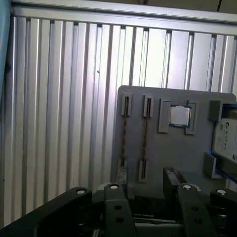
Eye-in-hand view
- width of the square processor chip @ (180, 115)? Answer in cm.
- I'd say 3.3 cm.
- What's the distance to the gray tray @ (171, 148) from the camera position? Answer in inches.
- Estimated at 13.5 in.
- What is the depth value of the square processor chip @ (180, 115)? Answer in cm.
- I'd estimate 33.0 cm.
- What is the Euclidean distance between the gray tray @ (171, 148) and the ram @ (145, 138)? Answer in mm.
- About 49 mm.
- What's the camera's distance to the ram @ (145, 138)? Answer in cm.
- Approximately 33.7 cm.
